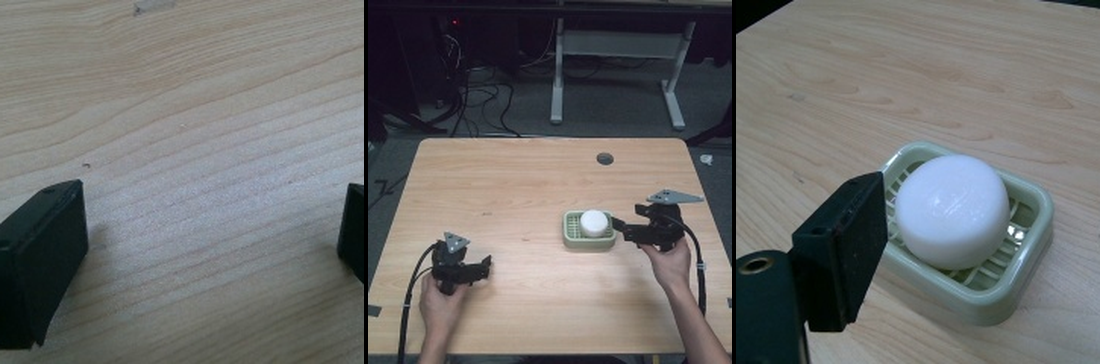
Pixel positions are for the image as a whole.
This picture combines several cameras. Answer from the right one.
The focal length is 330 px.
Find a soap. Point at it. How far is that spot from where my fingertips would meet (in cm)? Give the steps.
Where the fingertips would meet: pixel (993, 207), depth ≈ 11.2 cm
Soap: pixel (950, 209), depth ≈ 17.9 cm
Forward = object depth - fingertip depth = 17.9 - 11.2 = 6.7 cm
Right of the fingertips ≈ -1.8 cm
Down from the fingertips ≈ 0.6 cm
Total distance = √(forward² + right² + down²) = √(6.7² + (-1.8)² + 0.6²) = 7.0 cm
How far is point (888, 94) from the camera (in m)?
0.341
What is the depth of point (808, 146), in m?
0.308
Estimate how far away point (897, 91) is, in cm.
34.1
